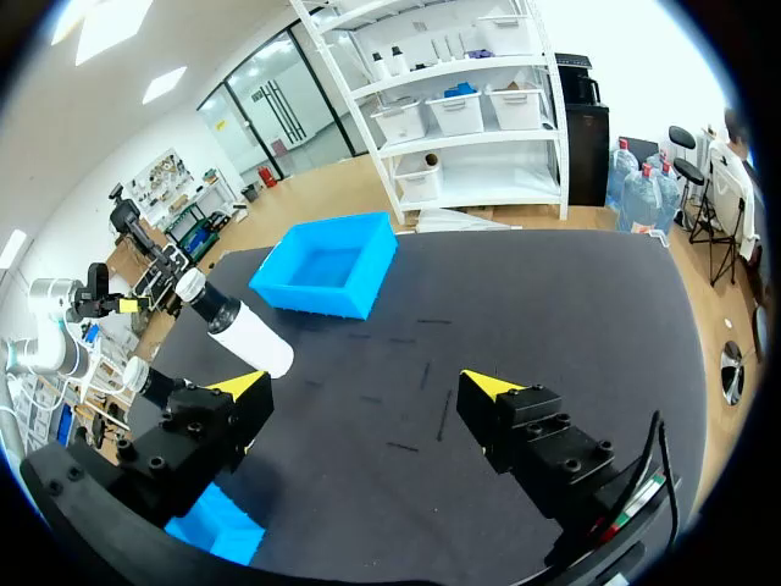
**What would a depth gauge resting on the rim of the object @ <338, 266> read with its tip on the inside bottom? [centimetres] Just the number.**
7

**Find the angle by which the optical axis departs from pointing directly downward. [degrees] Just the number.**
44

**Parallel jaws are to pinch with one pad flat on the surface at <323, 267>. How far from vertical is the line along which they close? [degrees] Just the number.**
2

